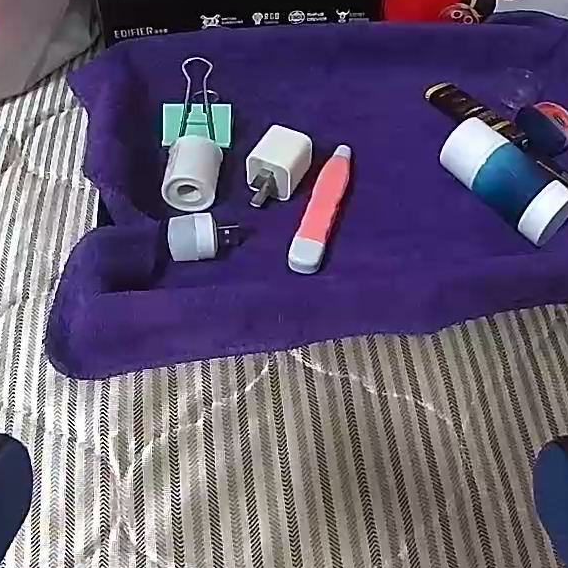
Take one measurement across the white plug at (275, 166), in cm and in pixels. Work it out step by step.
Real size: about 4.7 cm
Opposite edges: (253, 205), (295, 131)
Size in the image = sqrt((295 - 253)^2 + (205 - 131)^2) = 85 px
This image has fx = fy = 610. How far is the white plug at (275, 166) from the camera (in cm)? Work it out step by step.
Distance = focal length * real size / size in the image = 610 * 4.7 / 85 = 33.7 cm
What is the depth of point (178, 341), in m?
0.272
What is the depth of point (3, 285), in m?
0.307
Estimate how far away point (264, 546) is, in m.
0.232
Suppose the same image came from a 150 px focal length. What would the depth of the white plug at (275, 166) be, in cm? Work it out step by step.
Distance = focal length * real size / size in the image = 150 * 4.7 / 85 = 8.3 cm
